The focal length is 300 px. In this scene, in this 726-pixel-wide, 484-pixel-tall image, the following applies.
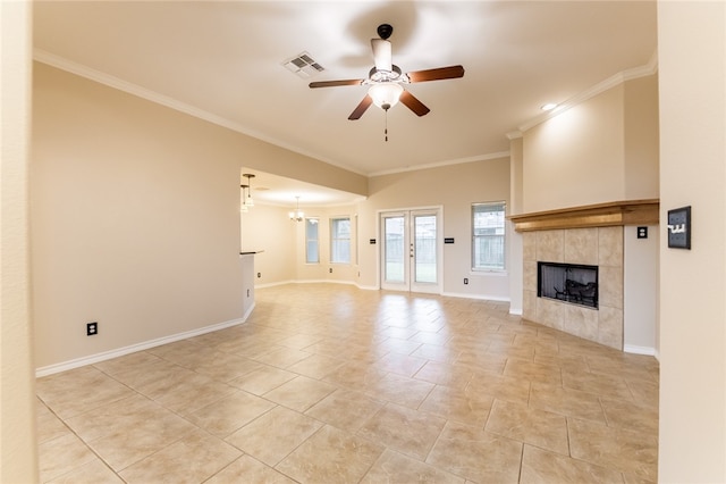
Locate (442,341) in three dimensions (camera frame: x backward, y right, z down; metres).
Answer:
(-3.59, 0.97, 1.20)

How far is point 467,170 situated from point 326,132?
3.22 m

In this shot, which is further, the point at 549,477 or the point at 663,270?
the point at 549,477

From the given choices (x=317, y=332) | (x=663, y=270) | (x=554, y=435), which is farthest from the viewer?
(x=317, y=332)

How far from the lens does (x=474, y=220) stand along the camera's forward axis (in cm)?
624

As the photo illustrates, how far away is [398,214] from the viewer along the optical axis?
723 centimetres

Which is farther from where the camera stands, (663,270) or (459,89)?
(459,89)

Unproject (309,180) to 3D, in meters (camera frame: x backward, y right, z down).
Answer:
(-5.60, -1.02, -1.17)

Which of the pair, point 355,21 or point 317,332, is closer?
point 355,21

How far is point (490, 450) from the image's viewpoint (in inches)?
68.2

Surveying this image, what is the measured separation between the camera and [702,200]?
0.79 meters

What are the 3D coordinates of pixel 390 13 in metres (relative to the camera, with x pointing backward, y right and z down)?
(-2.22, 0.21, -1.72)

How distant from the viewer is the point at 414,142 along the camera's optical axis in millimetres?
5219

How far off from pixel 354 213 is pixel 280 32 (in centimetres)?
627

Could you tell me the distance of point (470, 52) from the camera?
2709 mm

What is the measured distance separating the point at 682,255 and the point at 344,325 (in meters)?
3.86

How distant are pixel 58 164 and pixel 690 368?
174 inches

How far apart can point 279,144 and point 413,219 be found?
351cm

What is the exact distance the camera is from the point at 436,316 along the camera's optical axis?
4.79m

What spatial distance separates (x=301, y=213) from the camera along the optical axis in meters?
8.34

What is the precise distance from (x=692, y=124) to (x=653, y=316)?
129 inches

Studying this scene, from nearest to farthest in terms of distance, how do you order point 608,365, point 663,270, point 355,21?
point 663,270, point 355,21, point 608,365

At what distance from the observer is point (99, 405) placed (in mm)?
2234
